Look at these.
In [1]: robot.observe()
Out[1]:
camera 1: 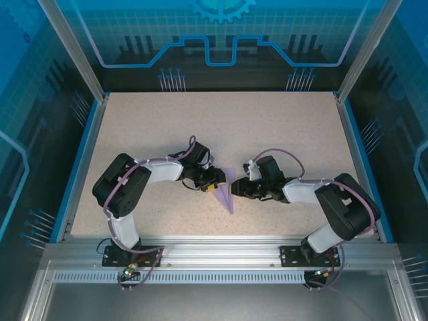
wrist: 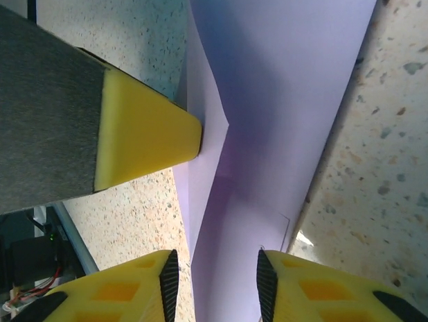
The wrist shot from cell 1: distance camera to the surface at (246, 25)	4.6 in
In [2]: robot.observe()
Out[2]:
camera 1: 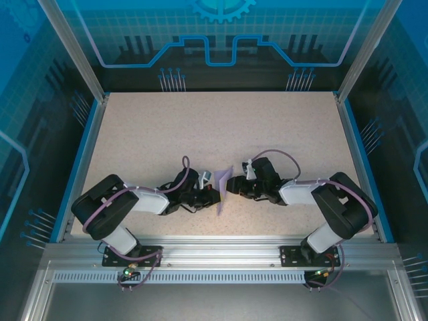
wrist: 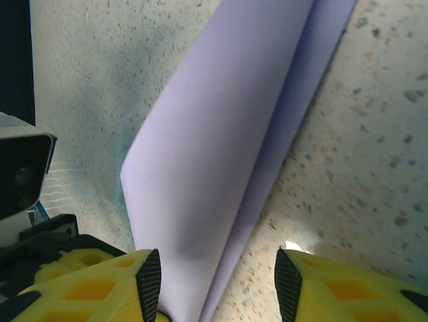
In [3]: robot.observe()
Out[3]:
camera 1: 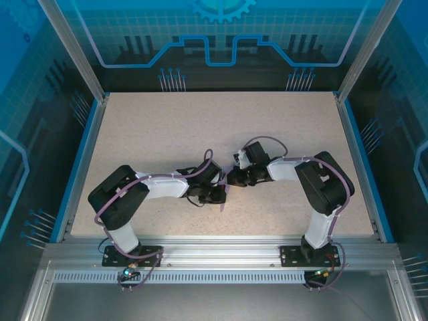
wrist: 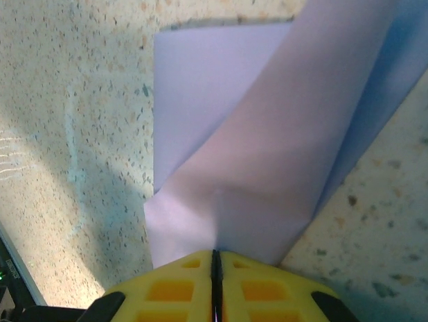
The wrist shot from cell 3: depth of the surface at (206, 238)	3.8 in
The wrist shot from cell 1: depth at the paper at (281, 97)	4.1 in
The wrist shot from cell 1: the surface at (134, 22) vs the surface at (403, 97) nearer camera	the surface at (403, 97)
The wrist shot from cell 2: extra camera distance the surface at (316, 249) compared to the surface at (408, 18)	0.9 in
